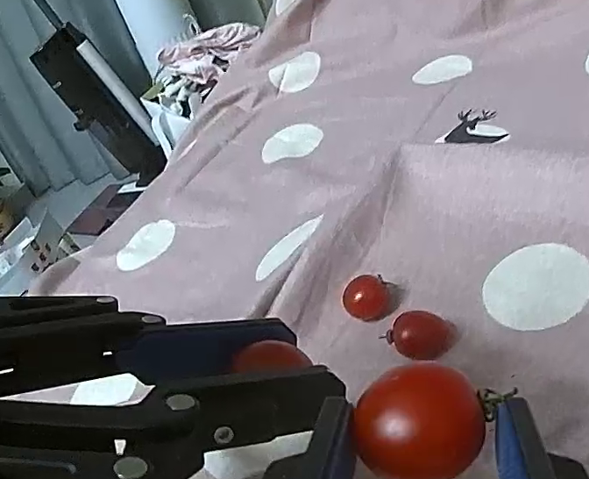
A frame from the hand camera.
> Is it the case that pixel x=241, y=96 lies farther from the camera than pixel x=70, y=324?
yep
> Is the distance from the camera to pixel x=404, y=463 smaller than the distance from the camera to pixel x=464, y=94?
yep
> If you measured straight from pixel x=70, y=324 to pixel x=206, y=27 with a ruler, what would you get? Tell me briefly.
roughly 132.1 cm
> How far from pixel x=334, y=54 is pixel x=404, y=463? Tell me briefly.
Just about 64.7 cm.
